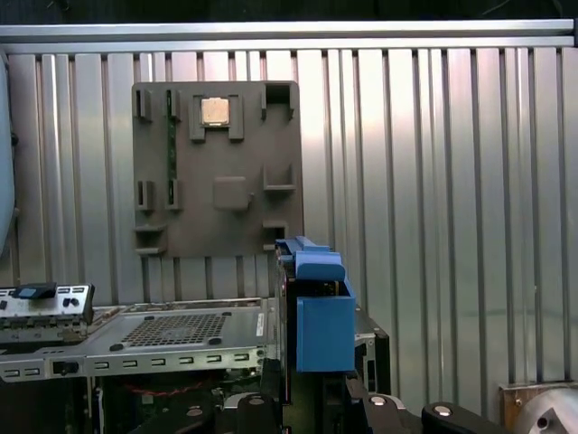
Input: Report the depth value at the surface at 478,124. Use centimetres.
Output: 46.6 centimetres
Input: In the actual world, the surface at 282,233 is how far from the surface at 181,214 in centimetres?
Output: 12.8 centimetres
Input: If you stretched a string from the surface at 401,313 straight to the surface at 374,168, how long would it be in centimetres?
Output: 19.1 centimetres
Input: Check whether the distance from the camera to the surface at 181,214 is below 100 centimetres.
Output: Yes
